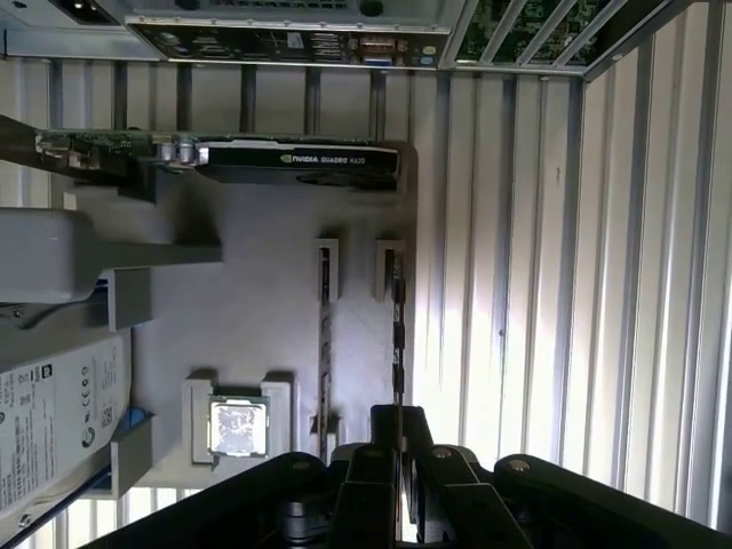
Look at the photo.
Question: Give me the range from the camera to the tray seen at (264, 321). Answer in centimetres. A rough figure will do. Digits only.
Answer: 27

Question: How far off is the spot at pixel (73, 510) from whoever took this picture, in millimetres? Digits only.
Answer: 291

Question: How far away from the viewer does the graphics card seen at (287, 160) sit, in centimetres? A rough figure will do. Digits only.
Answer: 20

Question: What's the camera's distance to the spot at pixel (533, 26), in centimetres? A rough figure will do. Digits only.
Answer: 20

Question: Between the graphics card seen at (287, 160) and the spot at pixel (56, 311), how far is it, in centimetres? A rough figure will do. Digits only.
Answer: 13

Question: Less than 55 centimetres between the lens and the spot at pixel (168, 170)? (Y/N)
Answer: Y

